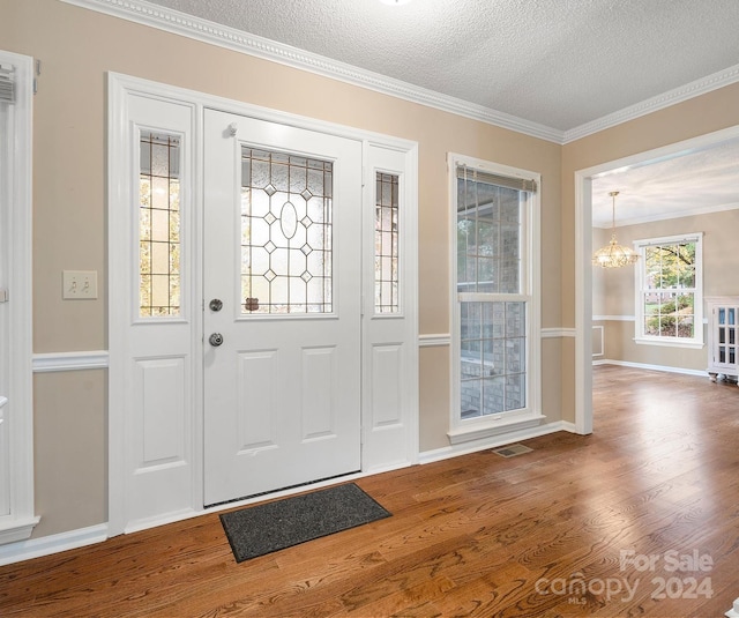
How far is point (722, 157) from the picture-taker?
14.1ft

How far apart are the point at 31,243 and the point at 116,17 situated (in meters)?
1.18

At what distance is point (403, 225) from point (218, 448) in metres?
1.80

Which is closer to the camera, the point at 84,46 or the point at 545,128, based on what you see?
the point at 84,46

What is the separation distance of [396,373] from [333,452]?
659 millimetres

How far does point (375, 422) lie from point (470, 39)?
2.38m

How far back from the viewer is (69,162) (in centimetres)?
198

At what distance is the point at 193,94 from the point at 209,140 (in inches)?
9.6

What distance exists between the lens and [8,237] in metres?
1.85

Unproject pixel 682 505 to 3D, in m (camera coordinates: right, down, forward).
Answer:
(1.75, 1.10, 2.35)

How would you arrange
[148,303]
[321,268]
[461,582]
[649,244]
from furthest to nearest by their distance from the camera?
[649,244]
[321,268]
[148,303]
[461,582]

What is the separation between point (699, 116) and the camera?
9.54 ft

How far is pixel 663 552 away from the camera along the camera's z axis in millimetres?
1905

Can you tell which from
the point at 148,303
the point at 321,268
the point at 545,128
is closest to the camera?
the point at 148,303

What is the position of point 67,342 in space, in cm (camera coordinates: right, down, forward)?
(-142, 16, 198)

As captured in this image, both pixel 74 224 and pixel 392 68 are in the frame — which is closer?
pixel 74 224

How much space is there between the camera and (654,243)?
7094 millimetres

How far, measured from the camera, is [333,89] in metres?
2.66

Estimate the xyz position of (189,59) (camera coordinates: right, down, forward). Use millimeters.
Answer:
(-958, -1331, 2250)

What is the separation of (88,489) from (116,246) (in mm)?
1168

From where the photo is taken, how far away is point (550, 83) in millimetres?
2889

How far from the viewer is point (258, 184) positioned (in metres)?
2.45

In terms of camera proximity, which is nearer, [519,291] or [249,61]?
[249,61]
